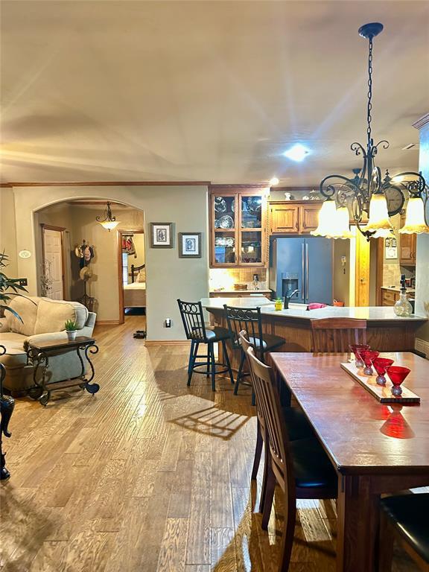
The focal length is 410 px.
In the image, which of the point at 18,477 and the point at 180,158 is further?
the point at 180,158

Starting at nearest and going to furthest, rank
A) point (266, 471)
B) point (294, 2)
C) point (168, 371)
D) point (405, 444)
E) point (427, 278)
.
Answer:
point (405, 444)
point (294, 2)
point (266, 471)
point (427, 278)
point (168, 371)

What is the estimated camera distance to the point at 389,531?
1.62m

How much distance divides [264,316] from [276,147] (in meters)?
1.76

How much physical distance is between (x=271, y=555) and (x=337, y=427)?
2.81ft

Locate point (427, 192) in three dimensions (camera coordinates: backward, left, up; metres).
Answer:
(-3.19, -1.64, 0.72)

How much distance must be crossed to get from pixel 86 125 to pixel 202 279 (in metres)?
3.34

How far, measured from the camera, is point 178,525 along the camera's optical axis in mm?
2223

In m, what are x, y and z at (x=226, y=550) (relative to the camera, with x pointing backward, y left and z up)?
(-2.03, -0.06, -1.29)

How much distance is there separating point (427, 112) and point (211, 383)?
329 cm

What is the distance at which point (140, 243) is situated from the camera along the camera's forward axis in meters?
11.4

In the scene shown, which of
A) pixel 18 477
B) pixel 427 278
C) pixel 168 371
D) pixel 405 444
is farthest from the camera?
pixel 168 371

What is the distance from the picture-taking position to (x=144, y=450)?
3068mm

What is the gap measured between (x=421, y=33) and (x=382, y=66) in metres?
0.39

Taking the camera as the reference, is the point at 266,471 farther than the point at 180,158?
No

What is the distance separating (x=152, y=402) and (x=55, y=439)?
102cm

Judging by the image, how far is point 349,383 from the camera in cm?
215

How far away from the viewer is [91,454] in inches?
119

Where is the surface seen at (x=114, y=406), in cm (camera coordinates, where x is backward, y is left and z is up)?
(-399, 97, -116)

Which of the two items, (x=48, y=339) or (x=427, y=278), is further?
(x=48, y=339)

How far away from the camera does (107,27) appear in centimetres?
203

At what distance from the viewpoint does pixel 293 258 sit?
692 centimetres

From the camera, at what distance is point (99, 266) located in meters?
8.71
